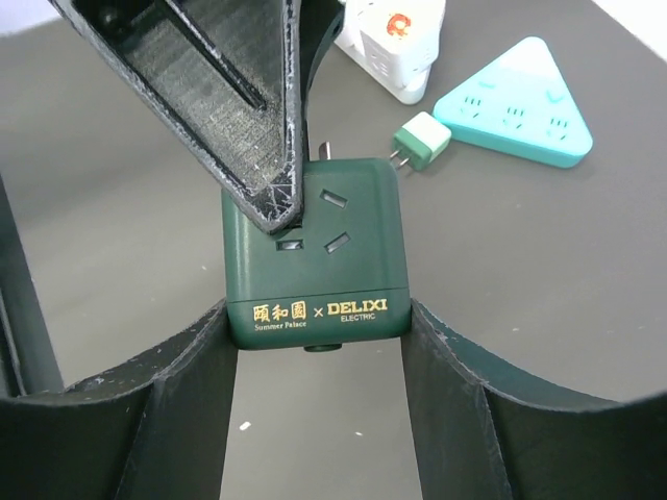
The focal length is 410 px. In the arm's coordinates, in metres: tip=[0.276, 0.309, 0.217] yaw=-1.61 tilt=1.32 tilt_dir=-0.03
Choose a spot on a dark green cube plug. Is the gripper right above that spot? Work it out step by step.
Dark green cube plug: at (320, 283)
Where the gripper would land: (323, 308)
Error right in the picture ≈ 0.000 m
Error up in the picture ≈ 0.000 m
Picture right, in the arm's axes = (cos(yaw), sin(yaw)) = (cos(-1.61), sin(-1.61)) = (-0.039, -0.999)
Picture up, in the arm's axes = (-sin(yaw), cos(yaw)) = (0.999, -0.039)
Move = error right × picture right + error up × picture up = 0.000 × (-0.039, -0.999) + 0.000 × (0.999, -0.039) = (0.000, 0.000) m
Goal = tip + move = (0.276, 0.309) + (0.000, 0.000) = (0.276, 0.309) m
Length of the move = √(0.000² + 0.000²) = 0.000 m
Lined up (within 0.02 m)? 0.000 < 0.02, so yes
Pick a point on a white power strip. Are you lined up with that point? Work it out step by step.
White power strip: at (390, 36)
Where the gripper would land: (323, 308)
Error right in the picture ≈ 0.054 m
Error up in the picture ≈ 0.285 m
Picture right, in the arm's axes = (cos(yaw), sin(yaw)) = (cos(-1.61), sin(-1.61)) = (-0.039, -0.999)
Picture up, in the arm's axes = (-sin(yaw), cos(yaw)) = (0.999, -0.039)
Move = error right × picture right + error up × picture up = 0.054 × (-0.039, -0.999) + 0.285 × (0.999, -0.039) = (0.283, -0.065) m
Goal = tip + move = (0.276, 0.309) + (0.283, -0.065) = (0.559, 0.244) m
Length of the move = √(0.283² + (-0.065)²) = 0.290 m
Lined up (within 0.02 m)? 0.290 ≥ 0.02, so no
